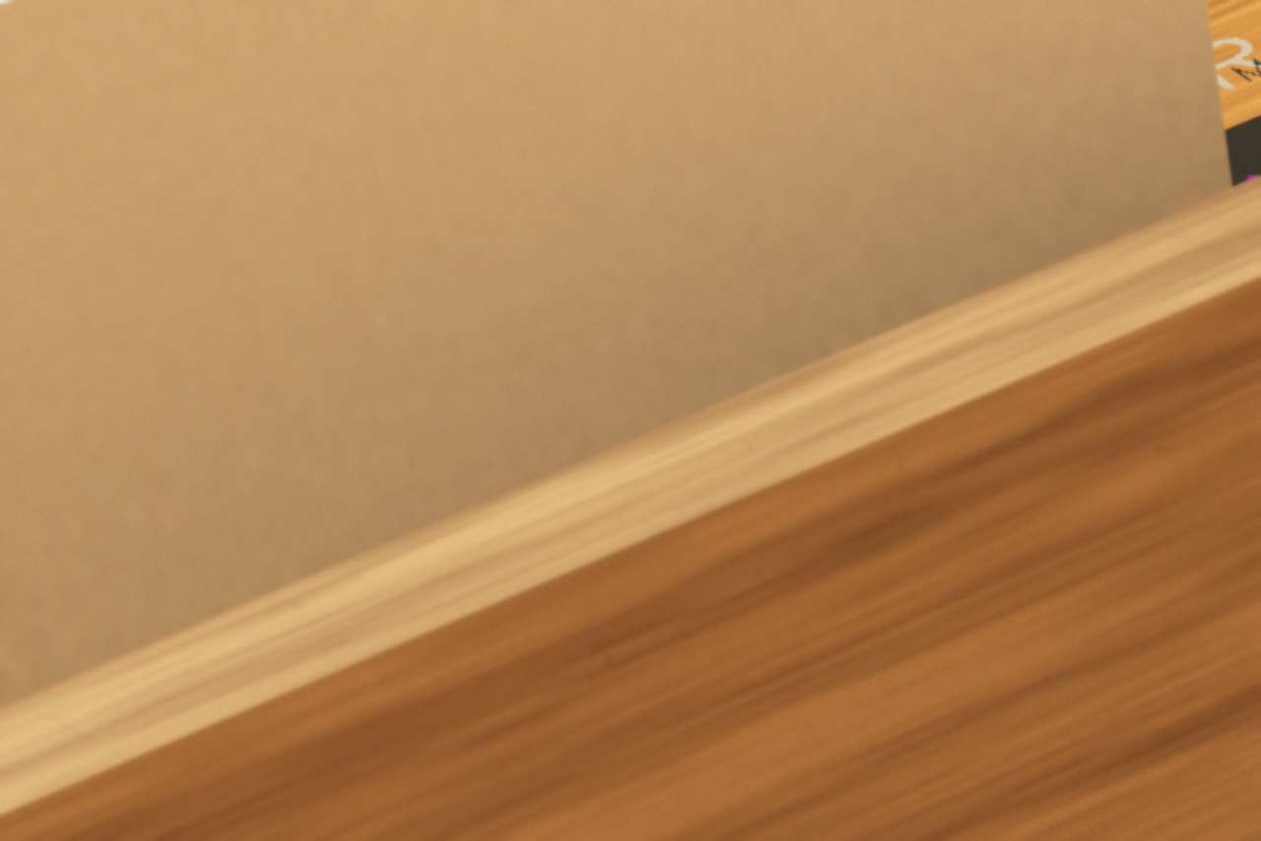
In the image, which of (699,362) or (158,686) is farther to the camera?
(699,362)

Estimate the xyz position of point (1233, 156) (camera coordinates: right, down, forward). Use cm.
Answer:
(11.0, -4.8, 82.0)

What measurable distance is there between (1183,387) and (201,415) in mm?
143

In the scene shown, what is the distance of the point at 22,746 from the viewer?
50.6 cm

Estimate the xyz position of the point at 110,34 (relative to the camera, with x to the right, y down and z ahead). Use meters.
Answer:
(-0.067, -0.050, 0.579)

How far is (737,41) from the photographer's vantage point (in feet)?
1.92

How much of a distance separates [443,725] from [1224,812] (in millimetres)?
115

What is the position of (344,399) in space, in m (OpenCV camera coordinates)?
(-0.039, -0.003, 0.611)

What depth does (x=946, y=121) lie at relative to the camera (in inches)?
23.32

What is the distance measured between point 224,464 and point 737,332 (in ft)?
0.24

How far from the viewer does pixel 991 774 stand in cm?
55.6

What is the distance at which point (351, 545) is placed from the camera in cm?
62.4

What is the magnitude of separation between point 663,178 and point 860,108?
0.03 meters

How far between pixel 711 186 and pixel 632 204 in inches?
0.42

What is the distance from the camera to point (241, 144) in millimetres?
589

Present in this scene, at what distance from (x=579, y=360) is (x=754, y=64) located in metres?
0.05

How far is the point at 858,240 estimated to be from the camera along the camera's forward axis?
0.60 m

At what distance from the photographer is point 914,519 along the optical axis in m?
0.53

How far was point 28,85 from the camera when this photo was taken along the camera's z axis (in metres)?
0.58

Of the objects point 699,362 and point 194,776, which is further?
point 699,362

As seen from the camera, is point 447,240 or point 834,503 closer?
point 834,503
